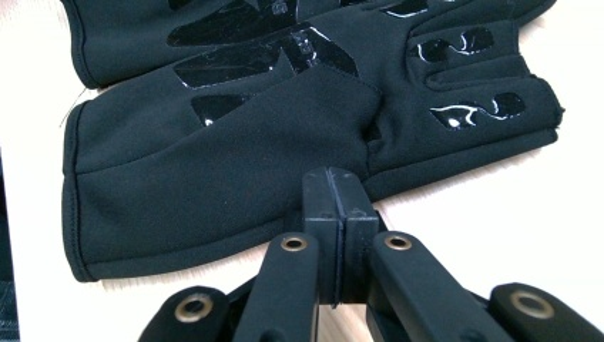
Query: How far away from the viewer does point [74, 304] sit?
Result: 12.4 cm
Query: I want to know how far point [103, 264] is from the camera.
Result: 10.4 cm
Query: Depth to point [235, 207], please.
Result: 11.2 cm
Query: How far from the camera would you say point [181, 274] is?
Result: 10.8 cm
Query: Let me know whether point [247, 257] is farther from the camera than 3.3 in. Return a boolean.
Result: True
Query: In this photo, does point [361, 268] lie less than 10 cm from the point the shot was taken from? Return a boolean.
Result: True
